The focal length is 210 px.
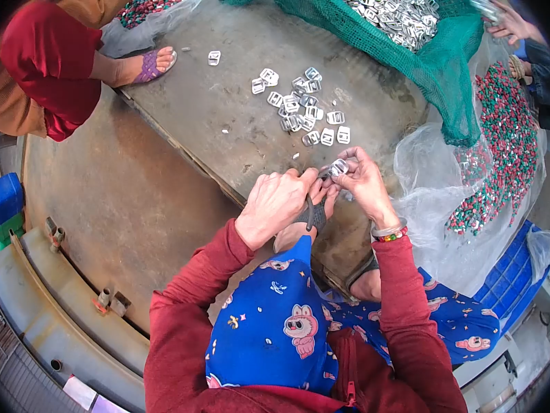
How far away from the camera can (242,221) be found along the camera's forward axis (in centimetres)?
28.4

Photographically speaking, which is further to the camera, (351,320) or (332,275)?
(332,275)

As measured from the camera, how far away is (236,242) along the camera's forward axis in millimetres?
271

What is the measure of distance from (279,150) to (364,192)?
23.1 centimetres

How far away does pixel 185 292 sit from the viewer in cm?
27.1

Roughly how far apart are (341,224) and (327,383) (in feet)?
1.37

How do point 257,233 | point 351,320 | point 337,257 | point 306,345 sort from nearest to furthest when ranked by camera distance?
point 306,345 < point 257,233 < point 351,320 < point 337,257

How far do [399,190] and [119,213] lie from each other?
39.12 inches

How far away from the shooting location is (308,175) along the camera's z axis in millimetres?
301

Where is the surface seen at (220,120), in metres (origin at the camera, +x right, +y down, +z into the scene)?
(-0.122, -0.196, 0.439)

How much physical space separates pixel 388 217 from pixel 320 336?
0.647ft

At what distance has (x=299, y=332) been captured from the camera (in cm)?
16.0

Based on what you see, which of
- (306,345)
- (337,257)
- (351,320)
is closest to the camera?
(306,345)

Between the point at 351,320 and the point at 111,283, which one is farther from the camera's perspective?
the point at 111,283

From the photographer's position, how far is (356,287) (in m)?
0.52

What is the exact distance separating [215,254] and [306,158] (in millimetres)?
296

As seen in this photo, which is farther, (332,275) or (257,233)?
(332,275)

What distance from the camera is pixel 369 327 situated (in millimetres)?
369

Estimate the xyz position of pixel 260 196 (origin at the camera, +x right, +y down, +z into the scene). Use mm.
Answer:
(-20, -14, 292)

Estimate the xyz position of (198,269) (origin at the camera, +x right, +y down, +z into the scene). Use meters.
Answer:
(-0.109, 0.089, 0.277)

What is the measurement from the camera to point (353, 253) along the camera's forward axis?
1.774 ft

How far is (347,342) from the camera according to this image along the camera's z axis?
25.9cm

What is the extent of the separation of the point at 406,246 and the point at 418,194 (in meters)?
0.19
